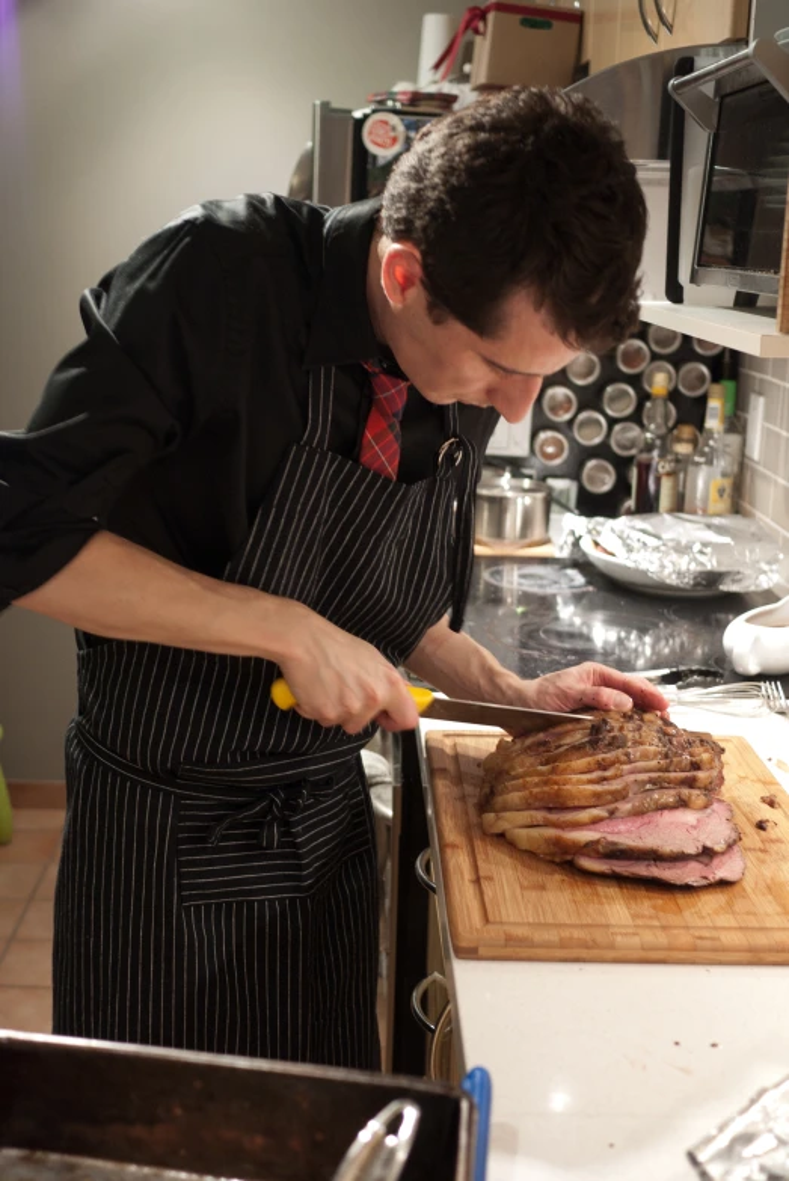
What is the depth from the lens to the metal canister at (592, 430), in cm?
315.8
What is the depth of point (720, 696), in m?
1.88
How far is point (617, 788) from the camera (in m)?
1.34
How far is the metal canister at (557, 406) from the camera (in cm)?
314.8
